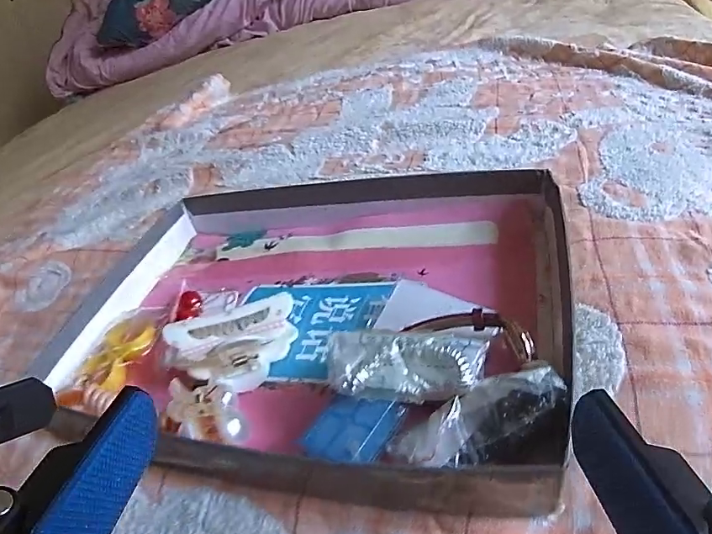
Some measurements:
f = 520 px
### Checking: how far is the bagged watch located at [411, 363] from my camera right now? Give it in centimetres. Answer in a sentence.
The bagged watch located at [411, 363] is at a depth of 22.2 centimetres.

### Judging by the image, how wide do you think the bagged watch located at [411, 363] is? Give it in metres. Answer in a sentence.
The bagged watch located at [411, 363] has a width of 0.032 metres.

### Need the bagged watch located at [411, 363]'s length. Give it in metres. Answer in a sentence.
The estimated length of the bagged watch located at [411, 363] is 0.069 metres.

